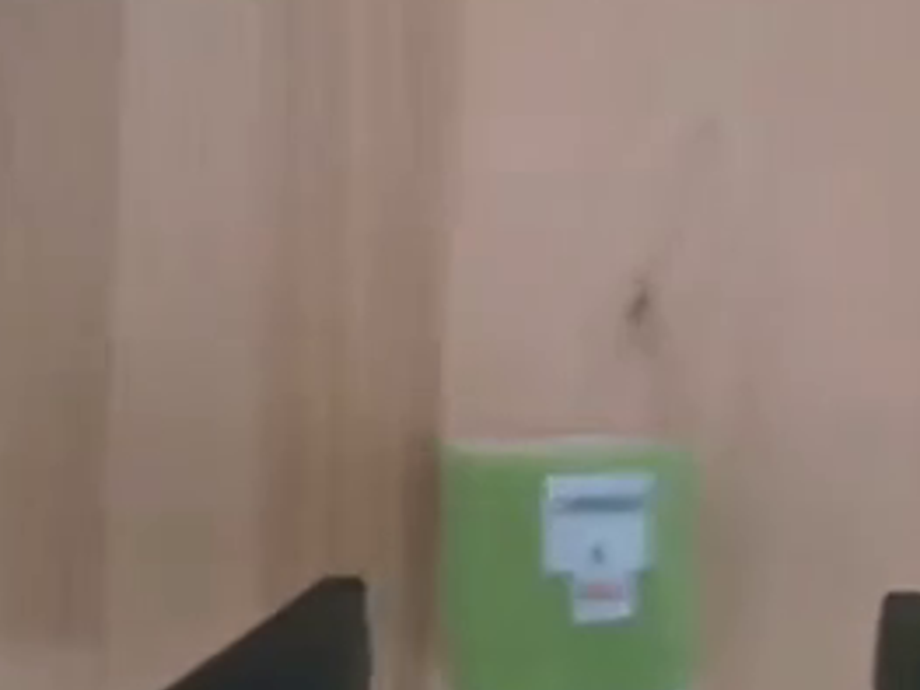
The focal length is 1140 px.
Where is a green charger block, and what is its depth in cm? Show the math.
Pixel: (571, 513)
Endpoints: (442, 597), (694, 597)
Size in the image = 694 - 442 = 252 px
Real size: about 3.3 cm
Distance = focal length * real size / size in the image = 1140 * 3.3 / 252 = 14.9 cm
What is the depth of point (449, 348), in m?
0.17
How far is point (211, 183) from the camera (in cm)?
16.2
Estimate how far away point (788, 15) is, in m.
0.17
